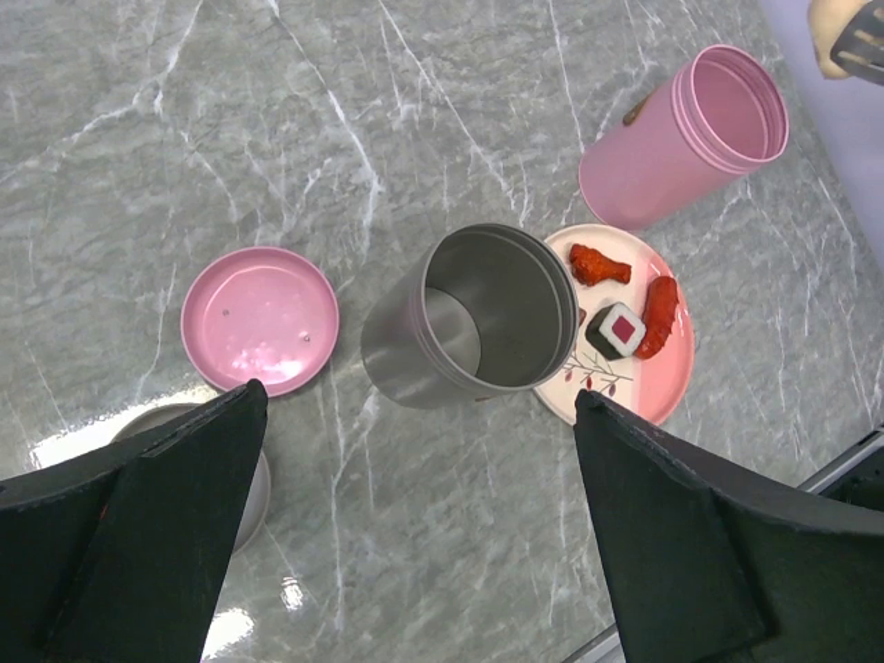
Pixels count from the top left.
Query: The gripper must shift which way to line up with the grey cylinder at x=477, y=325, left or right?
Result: Right
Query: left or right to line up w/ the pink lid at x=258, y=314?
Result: Left
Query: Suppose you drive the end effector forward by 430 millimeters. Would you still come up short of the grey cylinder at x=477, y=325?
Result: No
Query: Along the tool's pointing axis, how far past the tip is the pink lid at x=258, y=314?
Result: Around 0.192 meters
